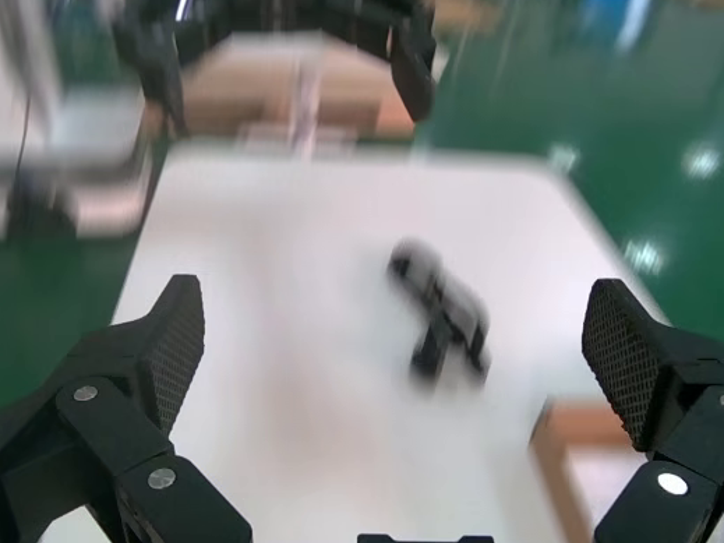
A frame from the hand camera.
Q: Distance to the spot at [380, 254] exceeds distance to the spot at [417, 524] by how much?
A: By about 249 mm.
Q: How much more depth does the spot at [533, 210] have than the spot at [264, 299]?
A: The gap is 147 mm.
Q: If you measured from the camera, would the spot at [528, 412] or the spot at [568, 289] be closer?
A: It looks like the spot at [528, 412] is nearer.
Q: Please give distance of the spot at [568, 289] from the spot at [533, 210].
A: Around 155 mm.
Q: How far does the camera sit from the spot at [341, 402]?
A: It's about 544 mm away.
